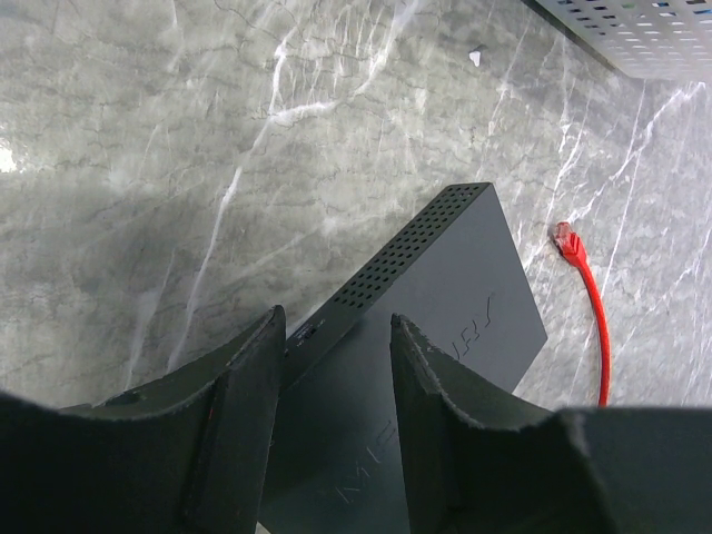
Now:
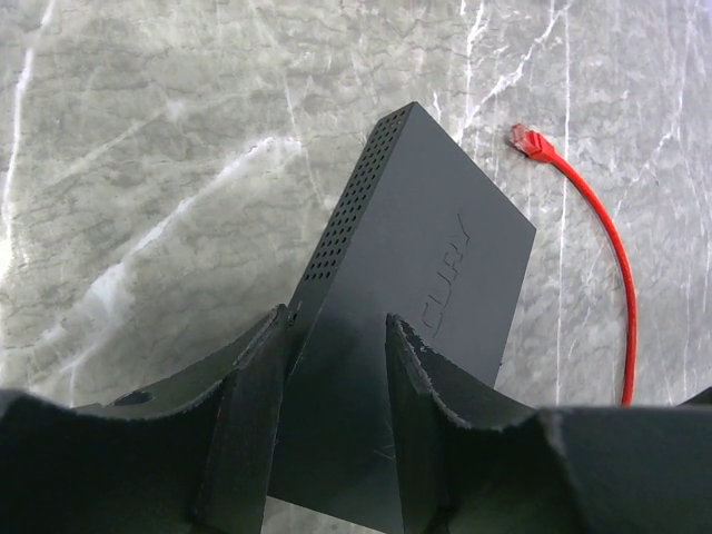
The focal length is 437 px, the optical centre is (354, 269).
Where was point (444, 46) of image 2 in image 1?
[539, 180]
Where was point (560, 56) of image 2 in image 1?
[624, 193]
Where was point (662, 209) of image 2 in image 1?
[665, 337]
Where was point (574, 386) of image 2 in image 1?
hidden
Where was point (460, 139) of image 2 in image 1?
[529, 264]
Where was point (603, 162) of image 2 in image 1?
[631, 292]
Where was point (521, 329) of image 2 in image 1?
hidden
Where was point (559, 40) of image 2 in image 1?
[627, 178]
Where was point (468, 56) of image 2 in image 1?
[555, 190]
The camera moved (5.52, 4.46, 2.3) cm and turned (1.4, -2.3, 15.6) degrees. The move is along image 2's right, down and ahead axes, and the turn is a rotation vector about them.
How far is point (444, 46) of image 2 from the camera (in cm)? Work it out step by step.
Same point in image 1: (539, 180)
Lens distortion: small
Without the rotation = (539, 180) rotated by (-1.4, 2.3, -15.6) degrees = (529, 140)
Parallax in y = 140 − 46 = 94 px
Pixels from centre = 140 − 269 = -129 px
Depth = (focal length × move down − pixels from centre × move ahead) / parallax = (437 × 4.46 − (-129) × 2.3) / 94 = (1949.02 − (-296.7)) / 94 = 2245.72 / 94 = 23.9 cm
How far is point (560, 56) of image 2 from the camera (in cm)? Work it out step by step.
Same point in image 1: (624, 193)
Lens distortion: small
Without the rotation = (624, 193) rotated by (-1.4, 2.3, -15.6) degrees = (617, 129)
Parallax in y = 129 − 56 = 73 px
Pixels from centre = 129 − 269 = -140 px
Depth = (focal length × move down − pixels from centre × move ahead) / parallax = (437 × 4.46 − (-140) × 2.3) / 73 = (1949.02 − (-322)) / 73 = 2271.02 / 73 = 31.1 cm
